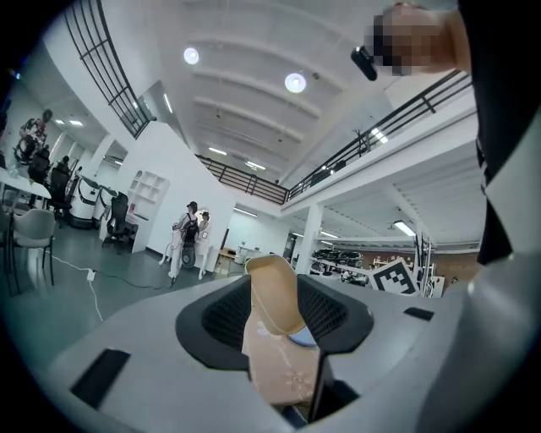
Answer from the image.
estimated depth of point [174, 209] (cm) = 281.4
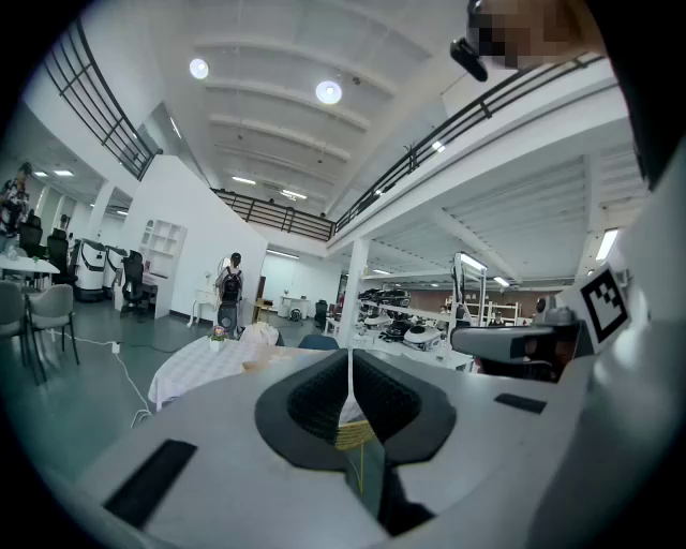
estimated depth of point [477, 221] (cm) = 205.8
